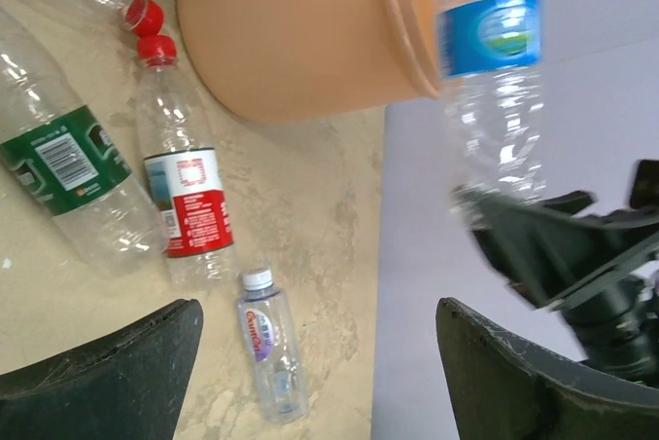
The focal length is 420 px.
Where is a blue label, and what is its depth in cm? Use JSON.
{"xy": [491, 28], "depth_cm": 24.2}
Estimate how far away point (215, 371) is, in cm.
44.9
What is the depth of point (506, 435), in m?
0.089
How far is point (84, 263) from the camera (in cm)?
33.4
